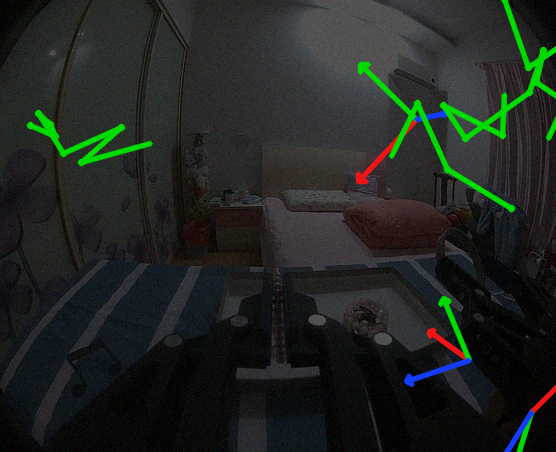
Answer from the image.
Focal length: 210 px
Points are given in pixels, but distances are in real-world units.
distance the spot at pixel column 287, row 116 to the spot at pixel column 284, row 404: 2.34 m
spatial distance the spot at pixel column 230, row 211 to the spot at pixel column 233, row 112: 1.05 m
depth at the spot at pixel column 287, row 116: 2.07 m
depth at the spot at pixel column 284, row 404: 0.17 m
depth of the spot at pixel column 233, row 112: 1.98 m
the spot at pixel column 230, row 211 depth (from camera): 1.96 m
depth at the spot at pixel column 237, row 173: 2.20 m
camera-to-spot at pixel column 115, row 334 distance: 0.22 m
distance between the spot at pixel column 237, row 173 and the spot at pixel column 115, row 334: 2.12 m
